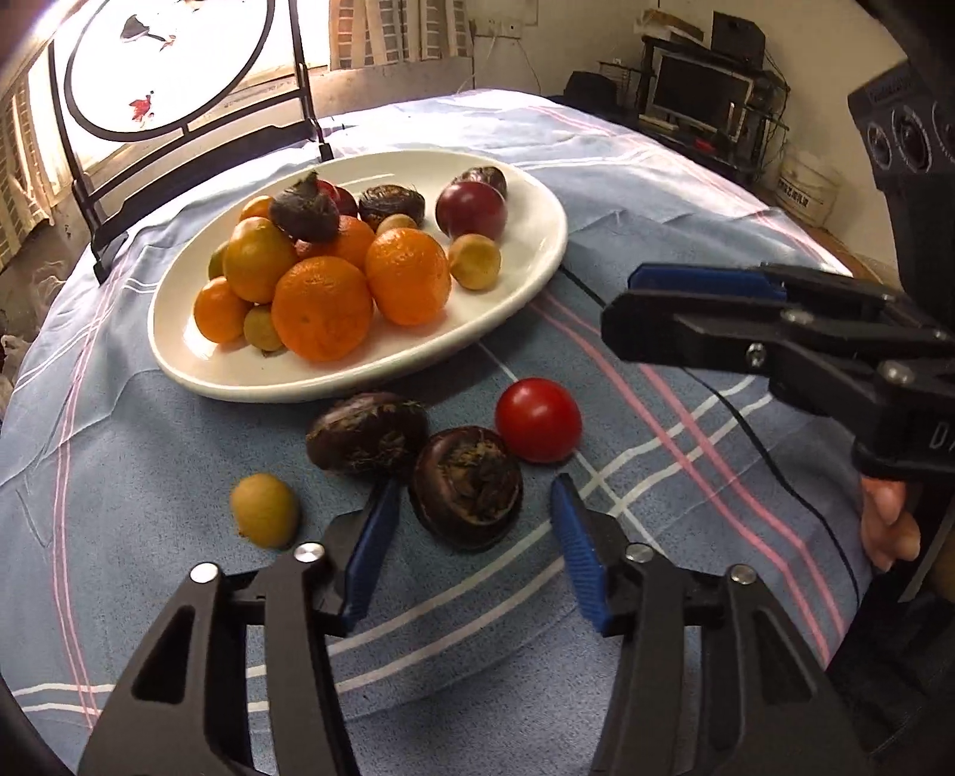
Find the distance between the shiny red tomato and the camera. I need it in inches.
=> Looks like 4.6 inches.
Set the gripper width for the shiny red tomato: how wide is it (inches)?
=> I'd put it at 1.2 inches.
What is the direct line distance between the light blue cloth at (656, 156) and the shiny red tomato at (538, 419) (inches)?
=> Somewhere around 17.3 inches.
